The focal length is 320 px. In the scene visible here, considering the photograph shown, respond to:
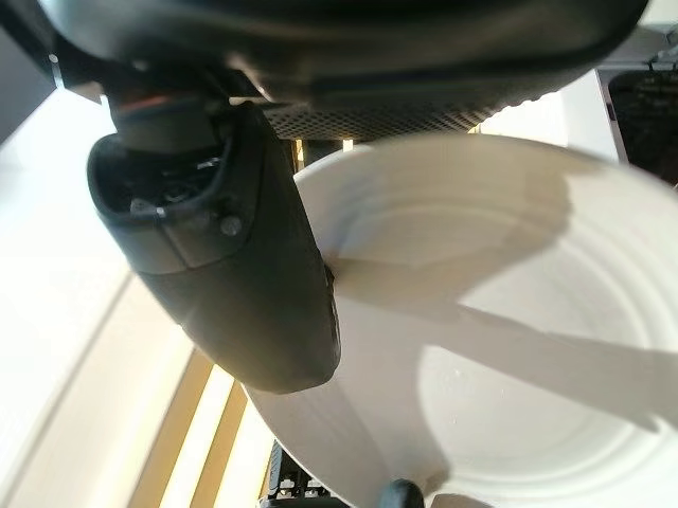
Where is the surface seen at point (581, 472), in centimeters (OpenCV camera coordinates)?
(9.0, 7.7, 11.9)

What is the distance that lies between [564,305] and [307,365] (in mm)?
83

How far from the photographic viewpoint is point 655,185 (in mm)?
76

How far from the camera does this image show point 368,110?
64mm

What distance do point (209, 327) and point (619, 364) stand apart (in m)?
0.12

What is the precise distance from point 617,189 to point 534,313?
0.146 feet

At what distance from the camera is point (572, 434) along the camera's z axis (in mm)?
116

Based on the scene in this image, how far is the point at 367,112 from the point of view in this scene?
6.6 cm

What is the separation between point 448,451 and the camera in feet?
0.46

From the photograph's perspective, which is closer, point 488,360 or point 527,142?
point 527,142

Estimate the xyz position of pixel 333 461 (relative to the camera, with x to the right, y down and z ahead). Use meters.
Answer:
(-0.003, 0.091, 0.149)

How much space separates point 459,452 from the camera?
0.14 metres

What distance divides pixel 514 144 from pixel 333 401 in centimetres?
12.6

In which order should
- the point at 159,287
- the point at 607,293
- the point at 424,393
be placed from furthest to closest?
1. the point at 424,393
2. the point at 607,293
3. the point at 159,287

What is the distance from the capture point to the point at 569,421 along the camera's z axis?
11.5cm

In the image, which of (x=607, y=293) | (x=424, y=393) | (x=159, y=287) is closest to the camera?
(x=159, y=287)

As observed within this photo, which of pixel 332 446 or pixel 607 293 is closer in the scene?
pixel 607 293

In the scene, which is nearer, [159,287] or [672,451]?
[159,287]

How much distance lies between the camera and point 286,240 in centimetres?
6.2

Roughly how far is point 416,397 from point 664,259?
0.10m

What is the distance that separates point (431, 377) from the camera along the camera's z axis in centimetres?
13.2

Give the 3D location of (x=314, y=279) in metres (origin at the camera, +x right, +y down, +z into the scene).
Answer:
(-0.006, 0.003, 0.072)

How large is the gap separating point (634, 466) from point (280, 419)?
135 mm
